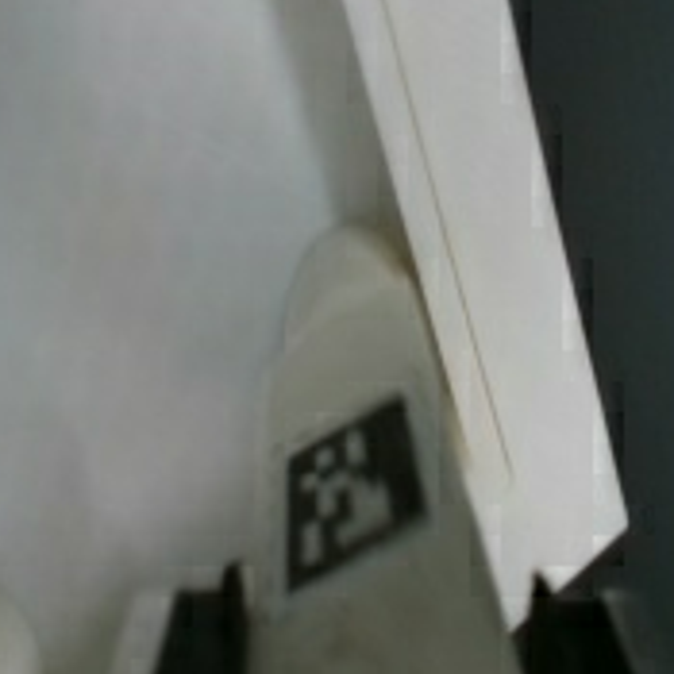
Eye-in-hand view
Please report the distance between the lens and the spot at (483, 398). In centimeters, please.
Roughly 13.3 centimeters.
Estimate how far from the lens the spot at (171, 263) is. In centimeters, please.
Roughly 15.4 centimeters.
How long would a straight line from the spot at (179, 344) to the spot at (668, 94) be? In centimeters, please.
Roughly 12.8 centimeters.
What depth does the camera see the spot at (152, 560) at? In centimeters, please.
Roughly 17.0 centimeters.
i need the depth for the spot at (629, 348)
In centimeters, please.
Roughly 16.2 centimeters.
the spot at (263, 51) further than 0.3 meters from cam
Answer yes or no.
No.
